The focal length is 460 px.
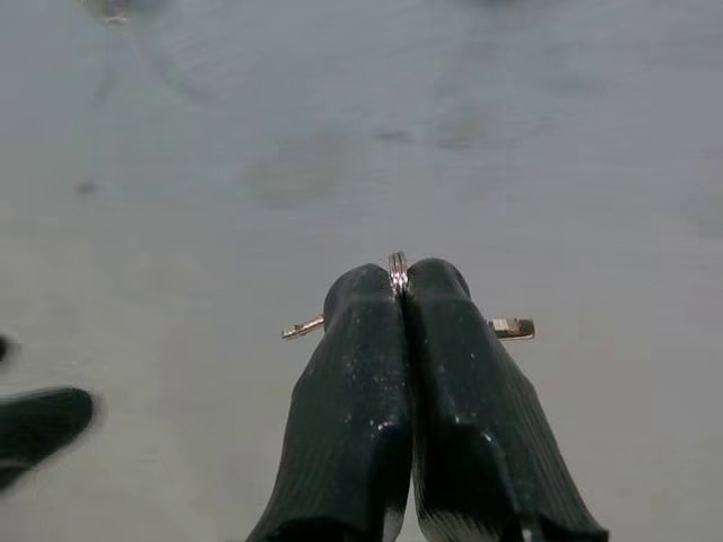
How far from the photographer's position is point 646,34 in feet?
0.755

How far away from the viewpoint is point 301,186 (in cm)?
32.2

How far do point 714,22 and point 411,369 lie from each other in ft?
0.853

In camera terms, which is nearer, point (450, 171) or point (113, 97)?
point (450, 171)

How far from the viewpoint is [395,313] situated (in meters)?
0.075

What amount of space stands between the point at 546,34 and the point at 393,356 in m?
0.243

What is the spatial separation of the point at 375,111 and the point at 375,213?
0.068 m

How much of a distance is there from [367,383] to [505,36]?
9.72 inches

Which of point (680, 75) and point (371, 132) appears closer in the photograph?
point (680, 75)

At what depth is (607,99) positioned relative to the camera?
9.71 inches

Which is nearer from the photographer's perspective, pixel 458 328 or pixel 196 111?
pixel 458 328

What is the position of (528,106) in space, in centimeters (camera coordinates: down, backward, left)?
(-9.0, -25.9, -9.6)

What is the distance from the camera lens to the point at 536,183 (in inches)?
10.83

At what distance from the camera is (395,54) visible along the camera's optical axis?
26.8 cm

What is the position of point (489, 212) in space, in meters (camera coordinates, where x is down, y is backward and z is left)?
(-0.033, -0.290, -0.082)

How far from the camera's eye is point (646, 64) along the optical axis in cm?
23.5

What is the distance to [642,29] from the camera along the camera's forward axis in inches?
9.06
